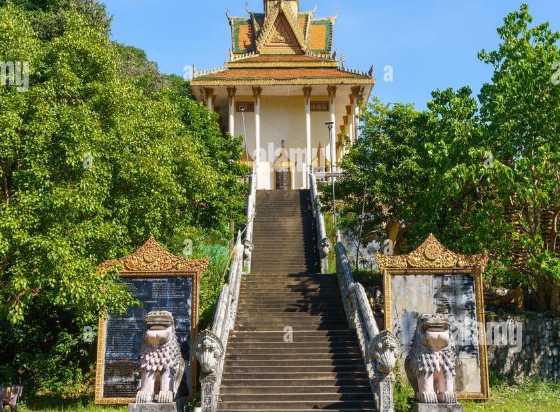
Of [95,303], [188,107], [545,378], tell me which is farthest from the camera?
[188,107]

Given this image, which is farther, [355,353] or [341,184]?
[341,184]

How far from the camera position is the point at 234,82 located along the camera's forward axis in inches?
1271

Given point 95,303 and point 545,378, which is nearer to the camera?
point 95,303

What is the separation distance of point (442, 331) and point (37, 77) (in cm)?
986

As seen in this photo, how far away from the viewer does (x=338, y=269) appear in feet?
56.2

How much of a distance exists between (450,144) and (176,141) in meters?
6.78

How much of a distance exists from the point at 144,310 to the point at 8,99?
4.75 meters

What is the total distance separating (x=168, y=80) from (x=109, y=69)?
3169 centimetres

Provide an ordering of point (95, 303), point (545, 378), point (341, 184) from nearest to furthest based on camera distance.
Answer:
point (95, 303)
point (545, 378)
point (341, 184)

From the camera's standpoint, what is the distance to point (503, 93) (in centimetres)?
1619

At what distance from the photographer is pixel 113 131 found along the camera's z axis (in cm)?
1563

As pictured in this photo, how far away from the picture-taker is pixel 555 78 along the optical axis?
15554 mm

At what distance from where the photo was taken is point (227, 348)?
14403 mm

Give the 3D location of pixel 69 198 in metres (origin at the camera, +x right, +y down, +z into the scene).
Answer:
(-3.81, -0.13, 13.41)

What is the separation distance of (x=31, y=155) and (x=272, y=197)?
41.5 ft

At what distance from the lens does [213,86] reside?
32.5m

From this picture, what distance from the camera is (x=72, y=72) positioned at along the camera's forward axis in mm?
15740

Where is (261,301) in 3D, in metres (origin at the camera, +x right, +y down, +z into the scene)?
(-0.40, 2.14, 16.63)

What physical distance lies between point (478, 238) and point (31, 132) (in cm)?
929

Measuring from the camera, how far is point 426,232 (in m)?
17.0

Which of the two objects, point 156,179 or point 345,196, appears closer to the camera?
point 156,179

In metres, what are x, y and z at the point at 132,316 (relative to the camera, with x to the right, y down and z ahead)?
(-2.79, 2.09, 14.08)
